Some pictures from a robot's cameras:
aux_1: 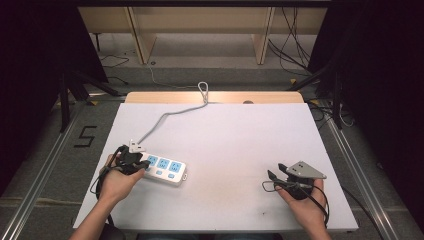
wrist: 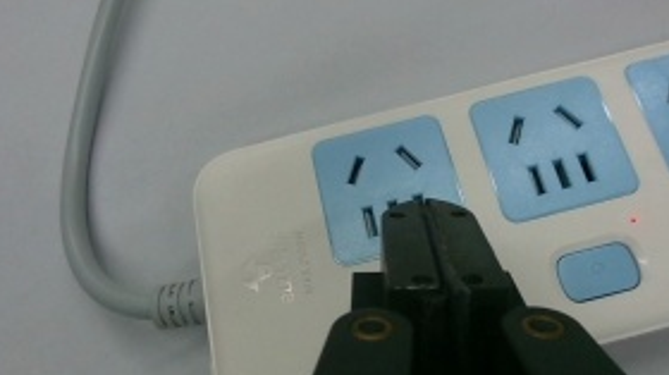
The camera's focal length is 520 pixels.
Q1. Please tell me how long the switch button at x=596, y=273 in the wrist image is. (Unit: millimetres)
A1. 18mm.

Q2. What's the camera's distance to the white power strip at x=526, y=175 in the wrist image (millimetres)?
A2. 128mm.

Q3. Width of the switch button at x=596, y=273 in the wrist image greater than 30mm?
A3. No.

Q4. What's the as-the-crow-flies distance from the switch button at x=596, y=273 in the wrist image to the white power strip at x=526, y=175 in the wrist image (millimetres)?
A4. 28mm.

